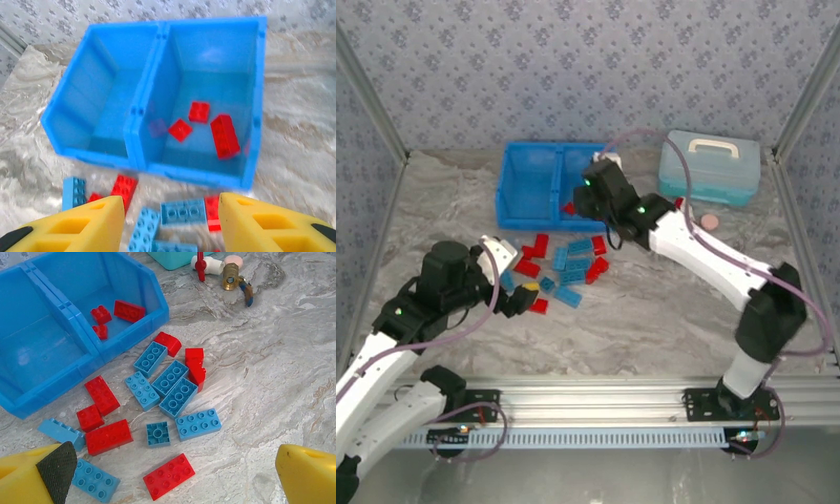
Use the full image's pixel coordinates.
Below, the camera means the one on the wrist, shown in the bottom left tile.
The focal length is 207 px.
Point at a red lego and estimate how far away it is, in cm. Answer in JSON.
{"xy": [169, 476], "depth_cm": 27.0}
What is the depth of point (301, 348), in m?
0.39
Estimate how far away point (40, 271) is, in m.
0.36
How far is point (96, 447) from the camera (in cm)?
29.3
